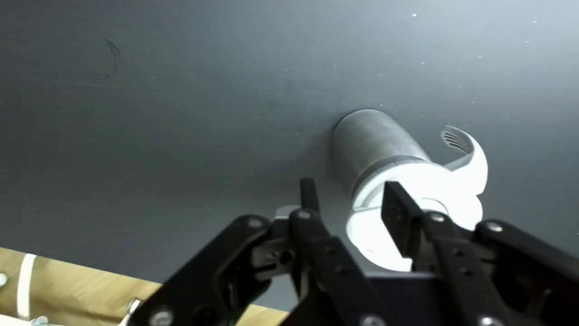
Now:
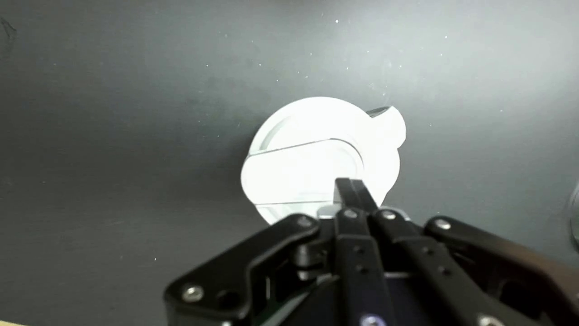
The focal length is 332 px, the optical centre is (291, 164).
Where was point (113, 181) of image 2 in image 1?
[210, 175]
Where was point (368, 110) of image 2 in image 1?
[442, 104]
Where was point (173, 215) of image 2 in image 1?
[261, 201]
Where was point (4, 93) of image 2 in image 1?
[117, 105]
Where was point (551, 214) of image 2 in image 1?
out of view
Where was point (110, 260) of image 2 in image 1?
[212, 236]
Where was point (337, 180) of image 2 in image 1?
moved
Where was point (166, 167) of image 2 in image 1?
[253, 162]
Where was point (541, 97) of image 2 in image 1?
out of view
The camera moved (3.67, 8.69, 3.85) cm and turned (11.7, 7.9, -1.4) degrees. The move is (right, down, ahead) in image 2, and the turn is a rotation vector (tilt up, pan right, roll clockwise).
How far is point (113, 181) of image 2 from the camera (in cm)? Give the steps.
Match in image 1: (210, 175)
Lens distortion: small
Without the rotation = (210, 175) rotated by (-11.7, -7.9, 1.4) degrees = (155, 244)
Shift in y = 244 − 181 = 63 px
Pixels from centre = 244 − 164 = 80 px
Depth = (focal length × move down − pixels from centre × move ahead) / shift = (332 × 8.69 − 80 × 3.85) / 63 = (2885.08 − 308) / 63 = 2577.08 / 63 = 40.9 cm
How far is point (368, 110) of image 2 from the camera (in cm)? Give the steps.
Match in image 1: (442, 104)
Lens distortion: small
Without the rotation = (442, 104) rotated by (-11.7, -7.9, 1.4) degrees = (388, 177)
Shift in y = 177 − 110 = 67 px
Pixels from centre = 177 − 164 = 13 px
Depth = (focal length × move down − pixels from centre × move ahead) / shift = (332 × 8.69 − 13 × 3.85) / 67 = (2885.08 − 50.05) / 67 = 2835.03 / 67 = 42.3 cm
